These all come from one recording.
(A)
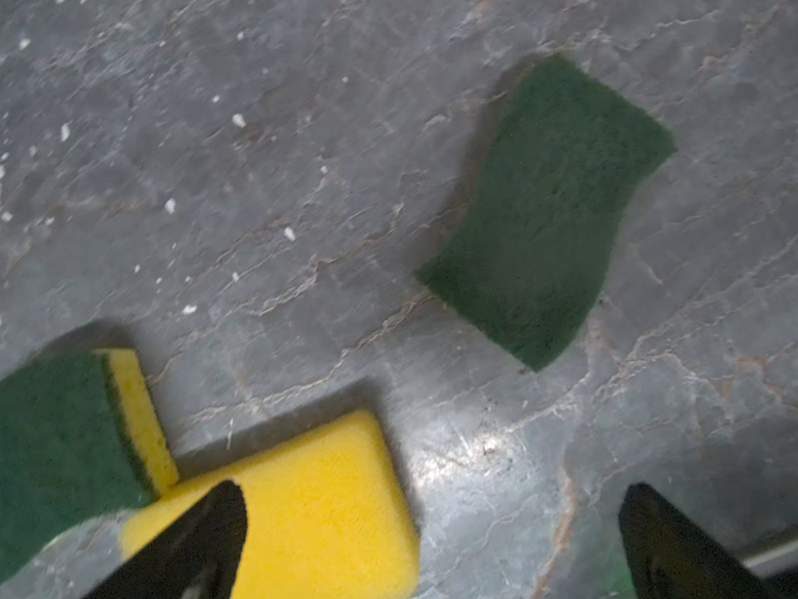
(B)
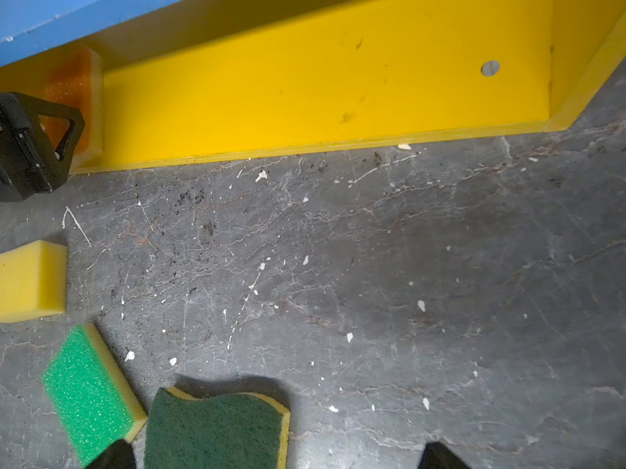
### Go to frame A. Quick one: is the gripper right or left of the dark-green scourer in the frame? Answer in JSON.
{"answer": "left"}

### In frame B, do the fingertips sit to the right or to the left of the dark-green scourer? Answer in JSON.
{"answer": "right"}

